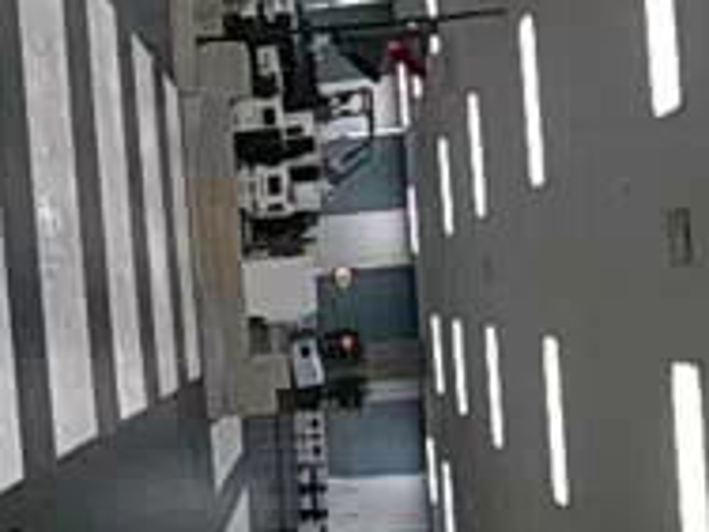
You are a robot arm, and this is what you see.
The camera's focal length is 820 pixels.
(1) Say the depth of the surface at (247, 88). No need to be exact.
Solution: From the lens, the surface at (247, 88) is about 272 inches away.
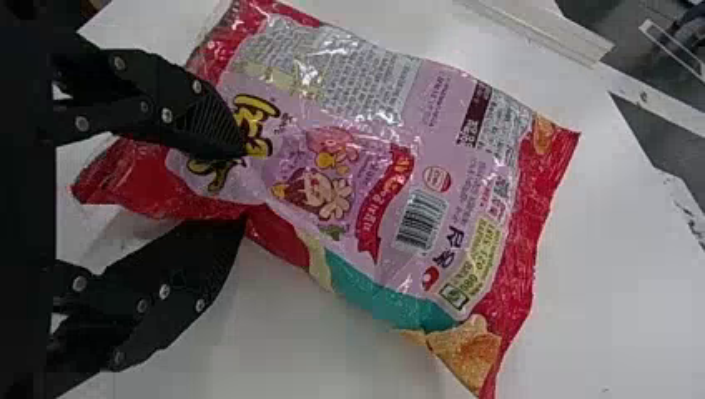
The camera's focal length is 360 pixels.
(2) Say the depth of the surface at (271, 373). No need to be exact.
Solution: From the lens, the surface at (271, 373) is about 6 inches away.
